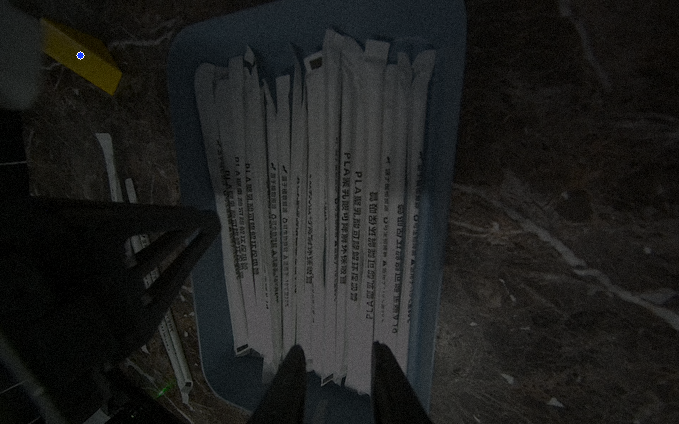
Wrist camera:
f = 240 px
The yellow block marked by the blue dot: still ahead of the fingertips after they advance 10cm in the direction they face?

yes

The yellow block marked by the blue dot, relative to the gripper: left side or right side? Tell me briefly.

Left, as far as I can tell.

